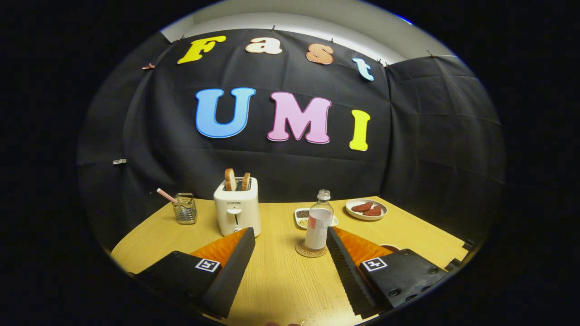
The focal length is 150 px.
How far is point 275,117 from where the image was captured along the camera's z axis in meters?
0.71

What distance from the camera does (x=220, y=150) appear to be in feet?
2.11

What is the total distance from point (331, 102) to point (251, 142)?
1.845 ft

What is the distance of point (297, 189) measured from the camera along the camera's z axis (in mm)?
816

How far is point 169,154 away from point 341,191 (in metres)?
1.05

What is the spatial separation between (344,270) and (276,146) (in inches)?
27.88

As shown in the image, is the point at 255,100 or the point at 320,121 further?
the point at 320,121

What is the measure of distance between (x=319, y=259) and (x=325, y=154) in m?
0.66

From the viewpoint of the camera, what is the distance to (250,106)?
660 millimetres

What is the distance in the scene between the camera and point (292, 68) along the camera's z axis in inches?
27.48

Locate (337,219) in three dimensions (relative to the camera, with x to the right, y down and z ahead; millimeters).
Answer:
(167, 226, 534)

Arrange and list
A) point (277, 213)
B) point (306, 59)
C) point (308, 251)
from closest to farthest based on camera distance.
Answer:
point (308, 251) → point (277, 213) → point (306, 59)

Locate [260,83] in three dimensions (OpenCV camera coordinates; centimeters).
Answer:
(-18.3, -52.8, 65.5)

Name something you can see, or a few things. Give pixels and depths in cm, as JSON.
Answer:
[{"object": "coaster", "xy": [310, 250], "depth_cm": 33.8}, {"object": "uncapped bottle", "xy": [318, 222], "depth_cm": 31.5}]

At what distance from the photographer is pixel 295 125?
75.6cm

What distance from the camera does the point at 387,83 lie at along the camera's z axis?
100.8 cm

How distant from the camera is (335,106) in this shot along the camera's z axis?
82.8cm

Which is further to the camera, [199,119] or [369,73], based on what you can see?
[369,73]
